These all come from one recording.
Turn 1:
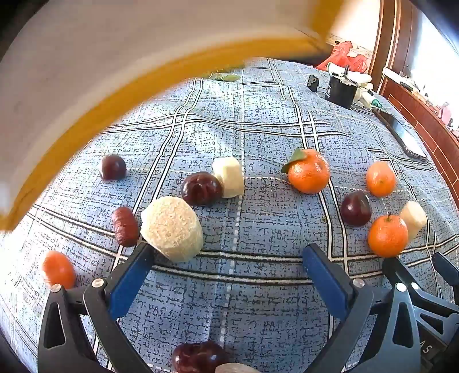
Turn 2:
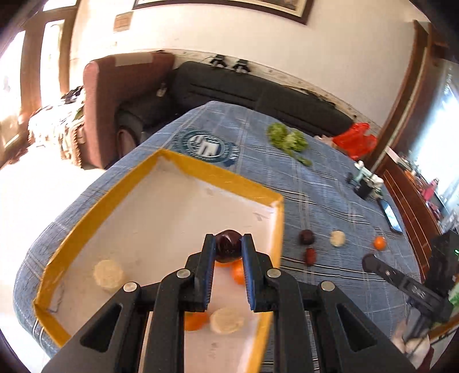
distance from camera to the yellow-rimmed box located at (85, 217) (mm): 157
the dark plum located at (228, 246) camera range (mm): 109
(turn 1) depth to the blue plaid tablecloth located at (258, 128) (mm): 190
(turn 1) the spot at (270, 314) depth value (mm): 85
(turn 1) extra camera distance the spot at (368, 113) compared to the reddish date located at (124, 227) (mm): 145
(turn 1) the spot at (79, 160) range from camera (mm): 163
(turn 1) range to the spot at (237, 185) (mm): 123
